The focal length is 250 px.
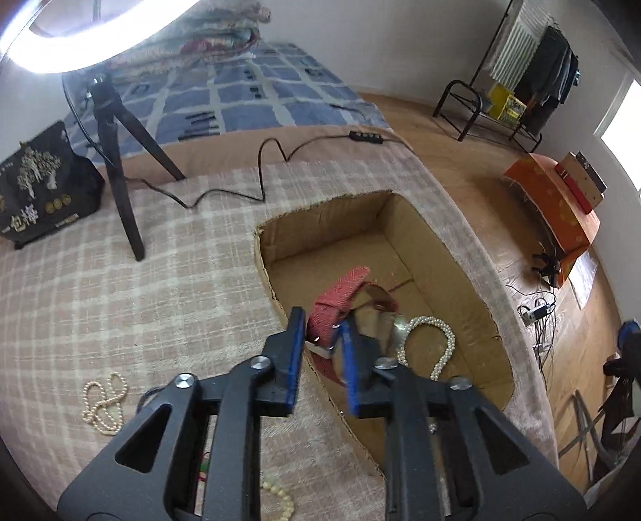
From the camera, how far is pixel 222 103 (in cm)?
46.1

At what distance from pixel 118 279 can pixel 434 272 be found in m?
0.351

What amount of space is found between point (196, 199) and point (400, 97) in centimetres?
186.1

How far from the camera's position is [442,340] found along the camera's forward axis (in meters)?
0.237

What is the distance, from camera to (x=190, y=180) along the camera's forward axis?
29.5 cm

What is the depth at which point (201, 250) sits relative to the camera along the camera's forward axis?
24.6 centimetres

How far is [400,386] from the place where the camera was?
6.6 cm

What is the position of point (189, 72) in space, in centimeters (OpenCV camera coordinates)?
(-43.5, -59.6, 56.5)

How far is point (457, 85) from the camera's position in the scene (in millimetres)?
1345

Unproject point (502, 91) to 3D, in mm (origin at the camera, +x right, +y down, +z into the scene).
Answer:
(1390, -1234, 1188)

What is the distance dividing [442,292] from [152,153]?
1.218ft

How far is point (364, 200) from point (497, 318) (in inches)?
9.71

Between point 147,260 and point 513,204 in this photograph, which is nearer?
point 147,260

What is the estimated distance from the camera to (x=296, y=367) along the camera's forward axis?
7.8cm

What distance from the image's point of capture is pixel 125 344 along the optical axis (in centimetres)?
17.3

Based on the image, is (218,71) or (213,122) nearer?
(213,122)

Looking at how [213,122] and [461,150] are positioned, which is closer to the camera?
[213,122]
